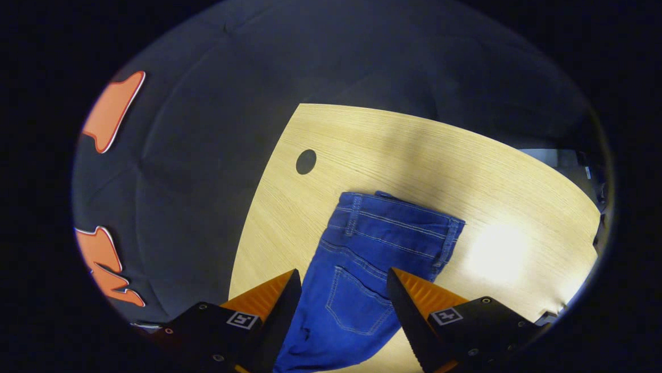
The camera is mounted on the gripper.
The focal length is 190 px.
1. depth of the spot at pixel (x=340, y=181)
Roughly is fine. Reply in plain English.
The spot at pixel (x=340, y=181) sits about 30 cm away.
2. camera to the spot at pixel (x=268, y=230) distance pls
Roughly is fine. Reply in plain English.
I'd say 40 cm.
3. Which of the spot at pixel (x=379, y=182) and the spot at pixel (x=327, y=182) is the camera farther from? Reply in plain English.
Farther: the spot at pixel (x=327, y=182)
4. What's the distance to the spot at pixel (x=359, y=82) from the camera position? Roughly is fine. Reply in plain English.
Looks like 43 cm.
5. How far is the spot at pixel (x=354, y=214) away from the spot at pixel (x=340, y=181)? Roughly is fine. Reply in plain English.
Around 8 cm.
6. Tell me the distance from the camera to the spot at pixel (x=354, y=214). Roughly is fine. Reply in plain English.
25 cm or so.
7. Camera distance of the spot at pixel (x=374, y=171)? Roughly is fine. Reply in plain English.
Approximately 27 cm.
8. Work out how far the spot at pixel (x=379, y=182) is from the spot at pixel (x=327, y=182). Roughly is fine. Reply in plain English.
About 10 cm.
